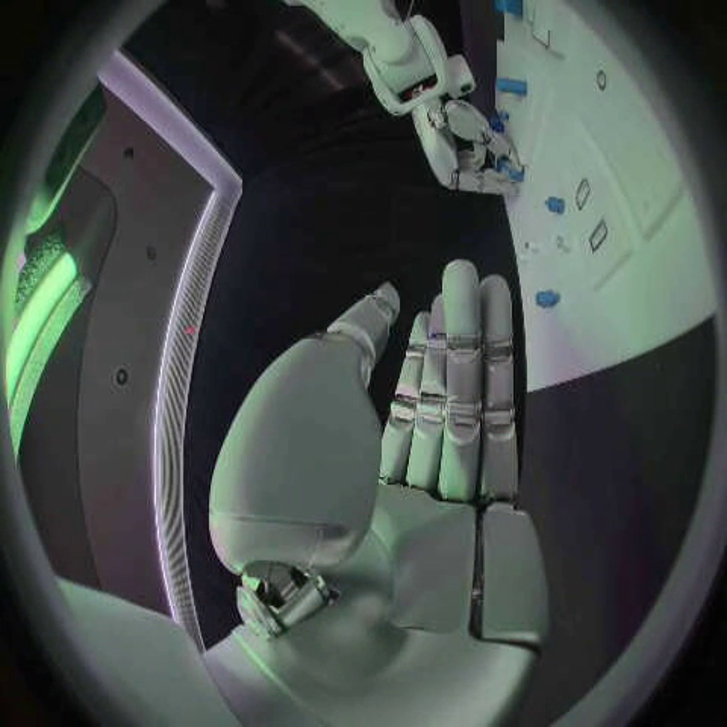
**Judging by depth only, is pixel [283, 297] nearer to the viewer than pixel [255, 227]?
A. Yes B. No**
A

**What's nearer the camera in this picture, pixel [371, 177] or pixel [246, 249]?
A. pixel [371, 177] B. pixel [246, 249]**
A

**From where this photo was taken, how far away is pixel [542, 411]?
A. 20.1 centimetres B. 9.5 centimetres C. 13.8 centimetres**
A

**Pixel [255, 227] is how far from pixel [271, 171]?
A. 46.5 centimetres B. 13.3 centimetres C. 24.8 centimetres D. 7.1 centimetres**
A

